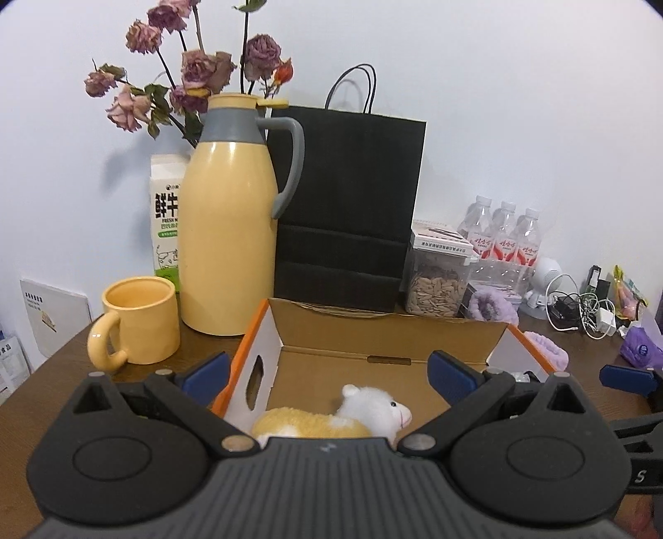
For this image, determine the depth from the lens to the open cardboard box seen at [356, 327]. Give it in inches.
14.9 in
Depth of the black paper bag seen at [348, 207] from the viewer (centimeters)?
49.6 cm
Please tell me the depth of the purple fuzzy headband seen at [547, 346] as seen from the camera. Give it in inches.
14.7 in
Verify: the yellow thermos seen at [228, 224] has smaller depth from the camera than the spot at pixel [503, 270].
Yes
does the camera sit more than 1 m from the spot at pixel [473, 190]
No
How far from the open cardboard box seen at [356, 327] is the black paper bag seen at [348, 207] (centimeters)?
21.2 cm
